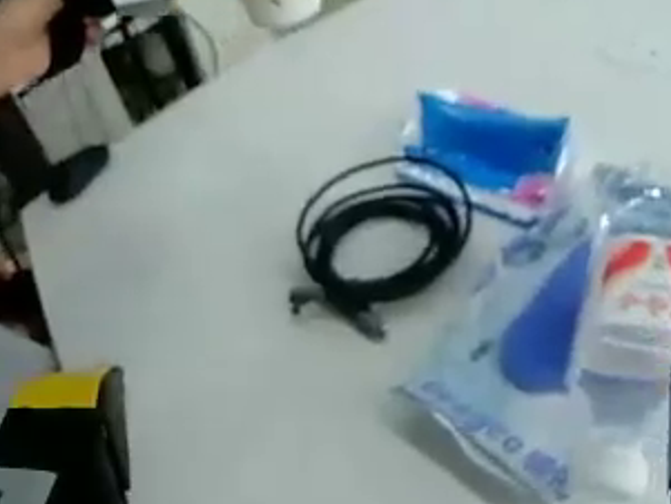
The camera sees the point at [94, 322] at a depth of 341 mm.
The straight-line distance between the point at [94, 322] and the point at [170, 337] is 83 mm.
Going straight from the point at [139, 159] to the point at [324, 304] covers 342 mm.
From the point at [259, 391] to the point at [105, 10] it is 236 mm.
By my estimate, the point at [170, 337] is 311 mm from the camera.
Ranking the point at [324, 304] and the point at [139, 159] by depth, the farther comes out as the point at [139, 159].
